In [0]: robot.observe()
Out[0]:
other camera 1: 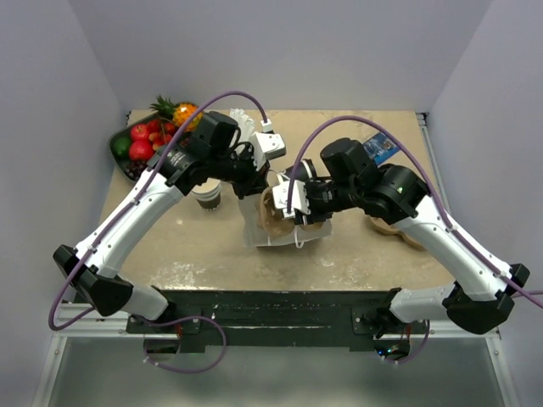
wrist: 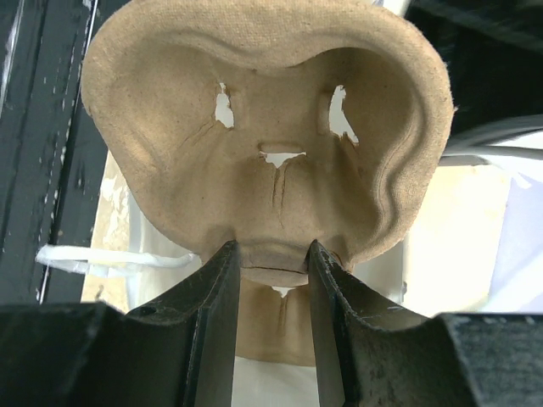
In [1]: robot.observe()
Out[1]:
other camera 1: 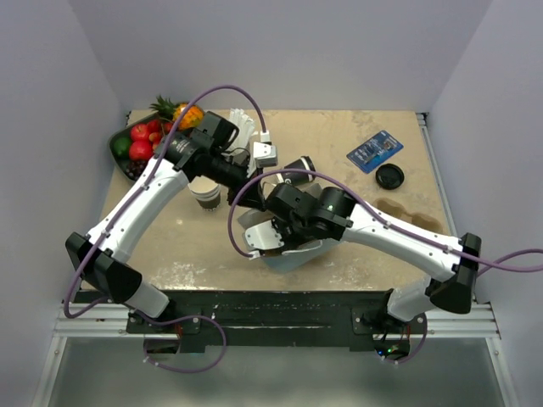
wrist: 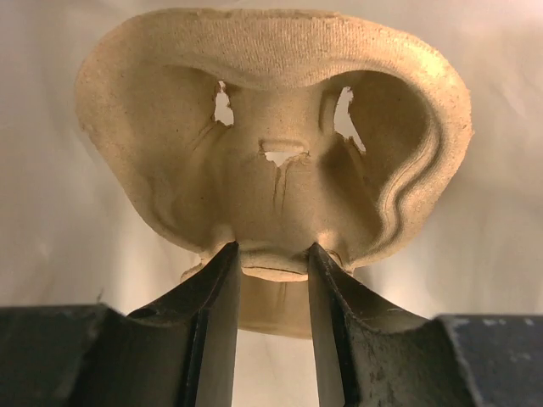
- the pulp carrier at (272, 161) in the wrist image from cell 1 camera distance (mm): 141
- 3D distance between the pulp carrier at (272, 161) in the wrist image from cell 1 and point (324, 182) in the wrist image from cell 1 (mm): 24
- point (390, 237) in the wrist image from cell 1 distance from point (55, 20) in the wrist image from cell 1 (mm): 258
